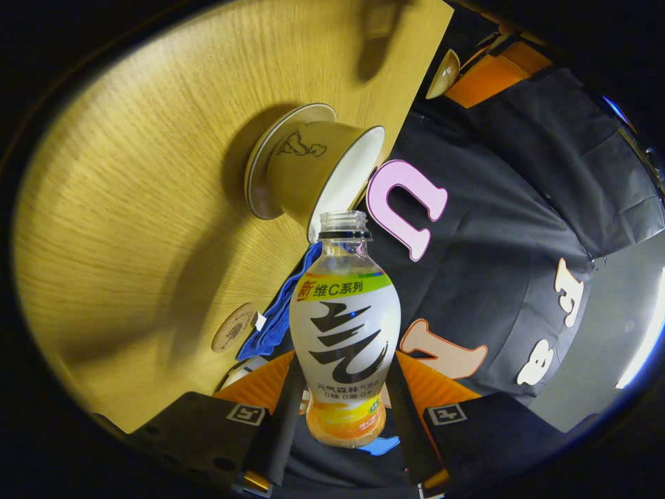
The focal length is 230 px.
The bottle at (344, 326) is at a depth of 93mm.
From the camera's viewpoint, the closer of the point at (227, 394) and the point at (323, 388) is the point at (227, 394).
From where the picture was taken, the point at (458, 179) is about 633mm away.
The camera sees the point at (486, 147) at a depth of 592mm.
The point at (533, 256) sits 550mm from the camera.
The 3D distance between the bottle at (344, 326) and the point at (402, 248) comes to 600mm.
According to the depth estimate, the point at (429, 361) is 554mm from the camera.
